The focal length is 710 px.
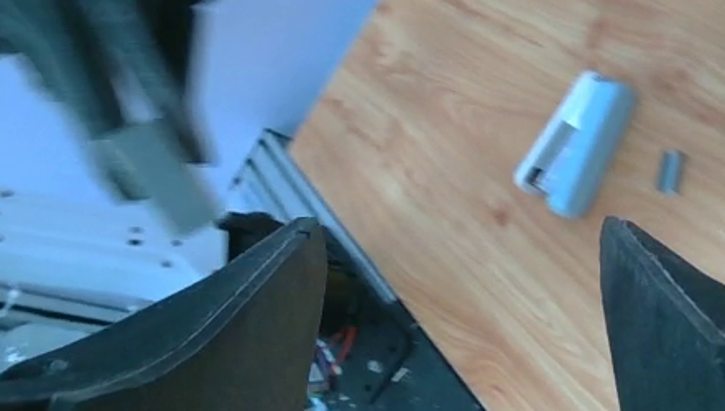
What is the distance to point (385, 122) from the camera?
72.4 centimetres

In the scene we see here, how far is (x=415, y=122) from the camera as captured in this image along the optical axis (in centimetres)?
68.8

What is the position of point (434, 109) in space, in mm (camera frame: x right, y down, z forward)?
(71, -93, 670)

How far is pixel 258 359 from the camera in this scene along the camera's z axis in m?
0.104

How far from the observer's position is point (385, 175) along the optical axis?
69.8 centimetres

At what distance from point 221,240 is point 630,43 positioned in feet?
1.158

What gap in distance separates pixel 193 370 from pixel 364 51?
741mm

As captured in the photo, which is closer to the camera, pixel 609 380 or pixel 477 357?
pixel 609 380

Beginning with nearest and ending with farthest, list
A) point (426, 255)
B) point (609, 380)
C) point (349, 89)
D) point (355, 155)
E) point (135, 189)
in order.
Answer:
point (135, 189), point (609, 380), point (426, 255), point (355, 155), point (349, 89)

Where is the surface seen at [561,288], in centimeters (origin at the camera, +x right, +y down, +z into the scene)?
(14.5, 6.0, 50.2)

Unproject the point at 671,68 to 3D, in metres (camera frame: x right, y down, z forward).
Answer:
(0.223, -0.099, 0.479)

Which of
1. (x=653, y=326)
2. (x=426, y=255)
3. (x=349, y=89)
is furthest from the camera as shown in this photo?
(x=349, y=89)

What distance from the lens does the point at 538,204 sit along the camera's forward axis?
54.0 centimetres

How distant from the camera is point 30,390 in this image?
5.8 cm

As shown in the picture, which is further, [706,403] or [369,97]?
[369,97]

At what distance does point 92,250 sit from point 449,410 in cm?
28.3

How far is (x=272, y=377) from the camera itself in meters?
0.112

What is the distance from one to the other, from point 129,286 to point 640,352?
1.592ft

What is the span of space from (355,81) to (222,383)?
2.354 feet

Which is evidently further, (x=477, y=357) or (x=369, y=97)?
(x=369, y=97)

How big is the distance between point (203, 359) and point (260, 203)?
2.562 feet

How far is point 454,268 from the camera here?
23.21 inches

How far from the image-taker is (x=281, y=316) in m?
0.117
